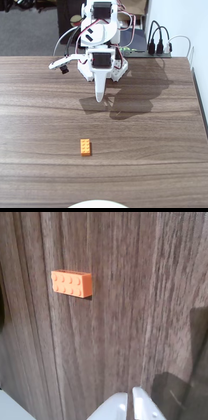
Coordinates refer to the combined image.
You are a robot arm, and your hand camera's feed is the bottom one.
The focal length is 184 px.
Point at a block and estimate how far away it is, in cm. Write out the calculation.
Position in the image: (71, 283)
Edge pixels: (70, 295), (73, 271)
Apparent span = sqrt((73 - 70)^2 + (295 - 271)^2) = 24 px
Physical span: about 1.8 cm
Distance = focal length * physical span / apparent span = 184 * 1.8 / 24 = 13.8 cm
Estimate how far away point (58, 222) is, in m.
0.15
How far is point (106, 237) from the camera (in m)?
0.12
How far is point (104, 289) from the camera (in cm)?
14.0
